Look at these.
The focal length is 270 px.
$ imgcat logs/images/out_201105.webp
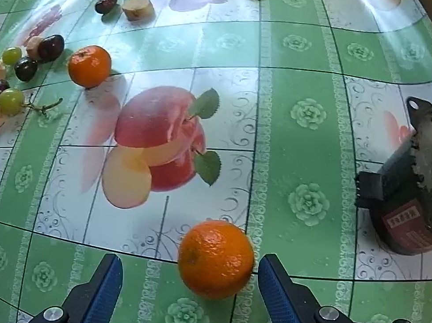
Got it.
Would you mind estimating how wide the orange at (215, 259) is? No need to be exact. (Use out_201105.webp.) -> 3 centimetres.
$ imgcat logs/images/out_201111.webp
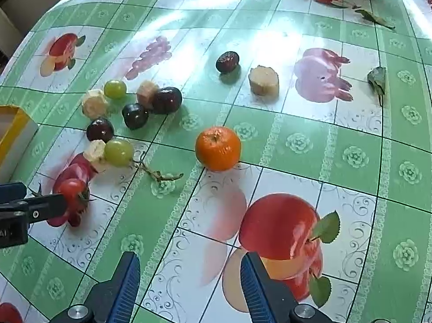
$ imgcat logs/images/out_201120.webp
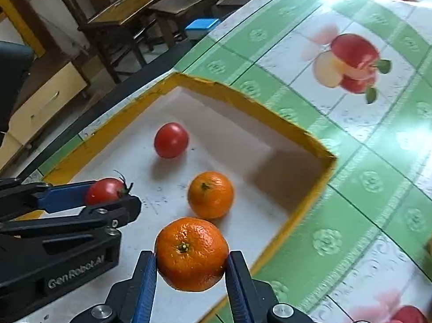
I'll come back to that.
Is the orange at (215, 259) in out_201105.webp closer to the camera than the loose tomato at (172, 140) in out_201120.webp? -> Yes.
